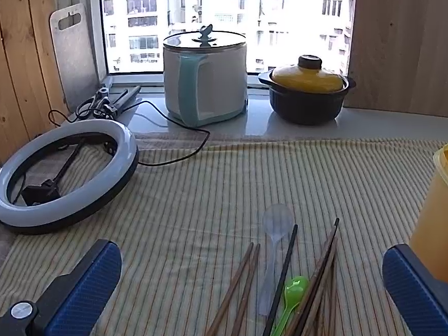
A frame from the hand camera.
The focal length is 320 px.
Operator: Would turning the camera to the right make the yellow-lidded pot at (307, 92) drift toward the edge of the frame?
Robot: no
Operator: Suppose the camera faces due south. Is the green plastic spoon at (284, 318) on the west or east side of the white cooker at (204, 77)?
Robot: west
